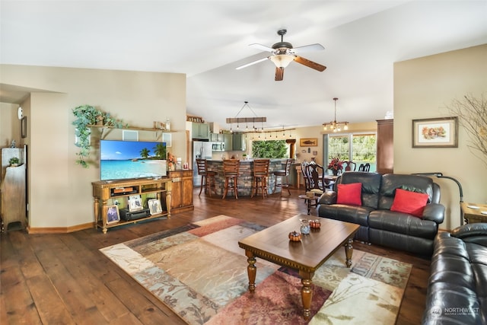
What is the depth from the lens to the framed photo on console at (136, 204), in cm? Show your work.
Edge pixels: (135, 194), (135, 211)
Actual span across the line of sight ≈ 31.1 cm
Apparent span = 211 - 194 = 17 px
Focal length ≈ 230 px
Depth = focal length · actual span / apparent span = 230 · 31.1 / 17 = 420.8 cm
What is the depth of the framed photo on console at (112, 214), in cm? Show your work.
Edge pixels: (113, 204), (113, 223)
Actual span across the line of sight ≈ 32.0 cm
Apparent span = 223 - 204 = 19 px
Depth = focal length · actual span / apparent span = 230 · 32.0 / 19 = 387.4 cm
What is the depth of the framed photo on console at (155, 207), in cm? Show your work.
Edge pixels: (152, 198), (155, 214)
Actual span across the line of sight ≈ 32.2 cm
Apparent span = √((155 - 152)² + (214 - 198)²) = 16 px
Depth = focal length · actual span / apparent span = 230 · 32.2 / 16 = 462.9 cm
